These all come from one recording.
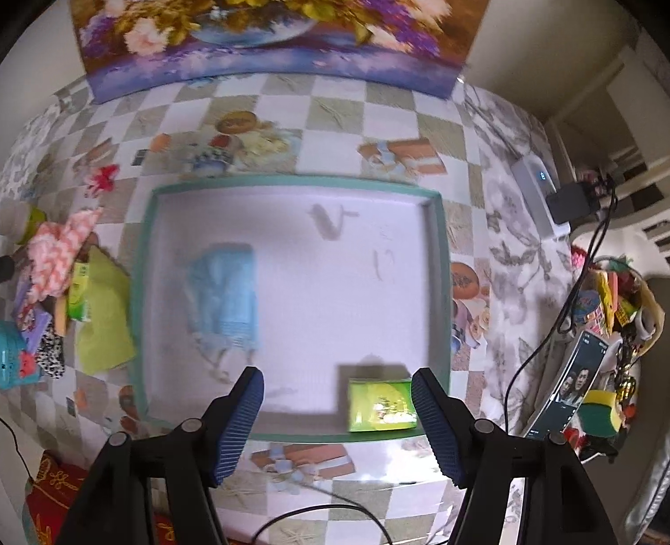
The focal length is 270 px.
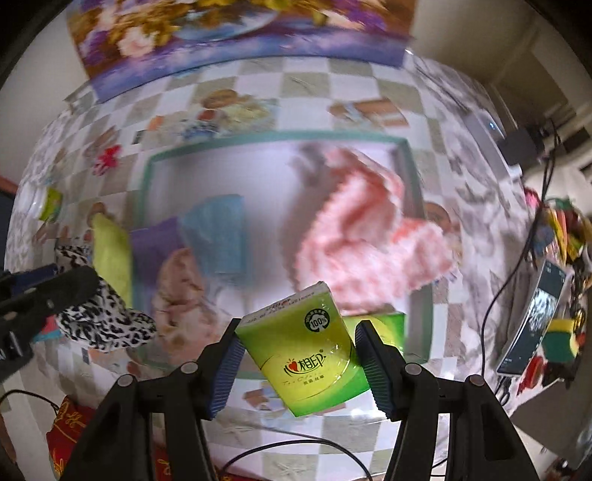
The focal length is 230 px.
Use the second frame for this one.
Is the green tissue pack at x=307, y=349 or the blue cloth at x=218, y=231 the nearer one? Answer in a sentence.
Looking at the green tissue pack at x=307, y=349 and the blue cloth at x=218, y=231, what sits nearer the lens is the green tissue pack.
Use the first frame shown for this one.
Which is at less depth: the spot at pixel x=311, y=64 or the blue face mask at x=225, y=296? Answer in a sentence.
Between the spot at pixel x=311, y=64 and the blue face mask at x=225, y=296, the one more in the foreground is the blue face mask at x=225, y=296.
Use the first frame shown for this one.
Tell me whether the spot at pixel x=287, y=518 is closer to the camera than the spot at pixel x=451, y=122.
Yes
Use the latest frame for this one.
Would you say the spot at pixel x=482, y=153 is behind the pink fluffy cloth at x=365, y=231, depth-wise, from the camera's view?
Yes
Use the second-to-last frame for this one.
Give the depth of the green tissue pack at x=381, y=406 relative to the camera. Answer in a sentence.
The picture puts the green tissue pack at x=381, y=406 at a depth of 21.2 cm.
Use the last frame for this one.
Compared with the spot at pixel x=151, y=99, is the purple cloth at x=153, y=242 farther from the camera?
No
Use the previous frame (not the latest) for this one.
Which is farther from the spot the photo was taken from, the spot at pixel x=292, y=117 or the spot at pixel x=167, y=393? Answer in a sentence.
Out of the spot at pixel x=292, y=117 and the spot at pixel x=167, y=393, the one further from the camera is the spot at pixel x=292, y=117.
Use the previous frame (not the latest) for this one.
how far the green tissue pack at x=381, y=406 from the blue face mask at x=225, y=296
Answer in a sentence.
The blue face mask at x=225, y=296 lies at a distance from the green tissue pack at x=381, y=406 of about 16.5 cm.
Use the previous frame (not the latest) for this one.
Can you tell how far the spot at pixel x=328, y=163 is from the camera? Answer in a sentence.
The spot at pixel x=328, y=163 lies at roughly 27.7 cm from the camera.
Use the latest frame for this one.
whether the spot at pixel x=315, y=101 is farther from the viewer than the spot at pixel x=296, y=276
Yes
